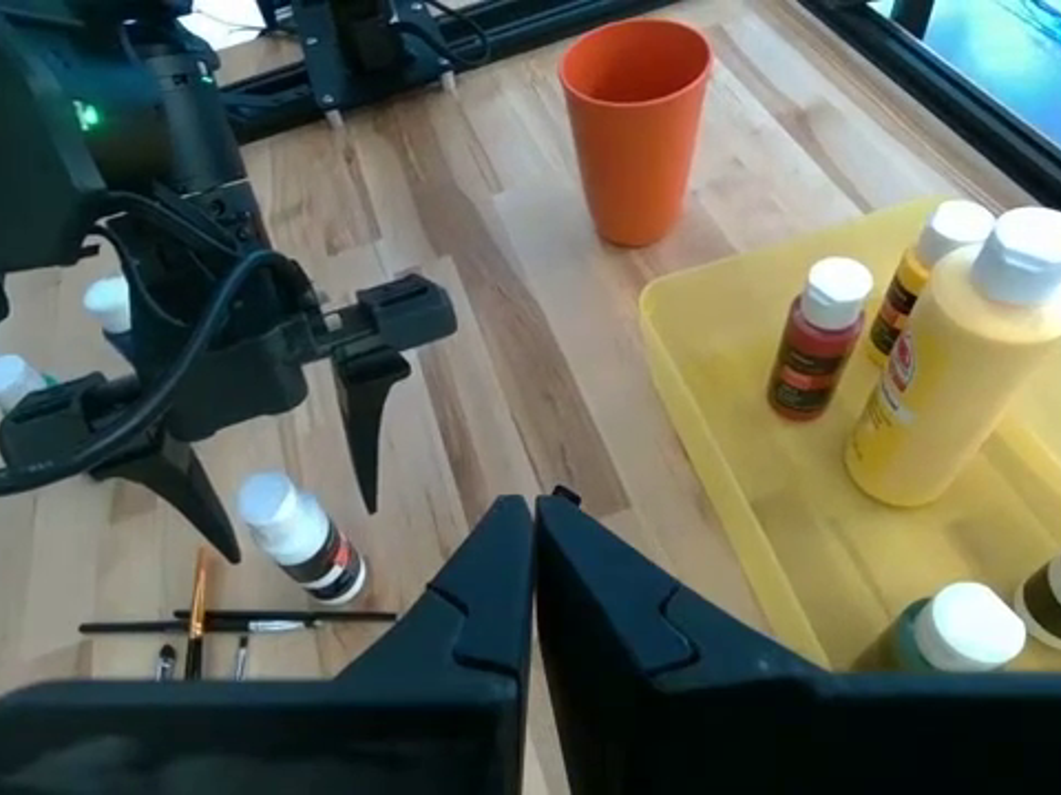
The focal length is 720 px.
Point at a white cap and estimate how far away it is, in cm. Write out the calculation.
Pixel: (1040, 241)
Opposite edges: (1006, 302), (1055, 211)
Size in the image = √((1055 - 1006)² + (302 - 211)²) = 103 px
Physical size ≈ 3.3 cm
Depth = focal length · physical size / size in the image = 720 · 3.3 / 103 = 23.1 cm
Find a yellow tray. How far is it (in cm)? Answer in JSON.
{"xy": [847, 555], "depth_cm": 35.1}
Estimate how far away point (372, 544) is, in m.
0.401
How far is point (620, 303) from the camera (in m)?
0.467
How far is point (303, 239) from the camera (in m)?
0.559
